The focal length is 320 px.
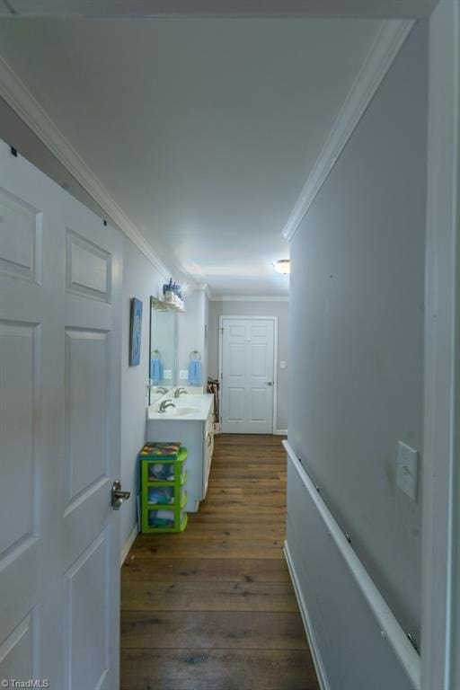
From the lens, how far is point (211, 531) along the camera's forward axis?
261cm

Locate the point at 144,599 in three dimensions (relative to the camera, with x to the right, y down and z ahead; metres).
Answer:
(-0.51, 1.51, 1.90)

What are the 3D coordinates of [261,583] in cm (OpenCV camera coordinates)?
(20, 152, 204)

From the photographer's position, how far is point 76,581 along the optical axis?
1.05 meters

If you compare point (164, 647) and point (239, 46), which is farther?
point (164, 647)

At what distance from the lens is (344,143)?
1.18 m

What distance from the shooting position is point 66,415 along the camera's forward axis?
1007mm

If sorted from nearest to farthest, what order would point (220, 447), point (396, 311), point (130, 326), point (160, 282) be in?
point (396, 311)
point (130, 326)
point (160, 282)
point (220, 447)

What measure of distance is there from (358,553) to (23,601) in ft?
3.16

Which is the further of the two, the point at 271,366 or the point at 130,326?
the point at 271,366

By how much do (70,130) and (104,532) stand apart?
1.57m

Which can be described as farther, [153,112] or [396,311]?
[153,112]

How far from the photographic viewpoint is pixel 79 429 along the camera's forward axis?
109cm

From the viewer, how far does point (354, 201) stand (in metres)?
1.11

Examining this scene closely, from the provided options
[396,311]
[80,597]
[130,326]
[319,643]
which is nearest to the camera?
[396,311]

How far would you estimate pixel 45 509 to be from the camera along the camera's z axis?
906 mm

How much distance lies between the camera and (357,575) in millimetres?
957

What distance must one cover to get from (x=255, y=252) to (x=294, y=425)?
5.01 ft

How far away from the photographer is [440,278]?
50cm

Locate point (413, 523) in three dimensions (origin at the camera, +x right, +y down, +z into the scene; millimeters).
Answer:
(422, 410, 737)

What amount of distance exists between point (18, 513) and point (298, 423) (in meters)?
1.51

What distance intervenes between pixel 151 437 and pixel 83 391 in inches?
75.5

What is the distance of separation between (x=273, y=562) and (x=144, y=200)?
99.3 inches
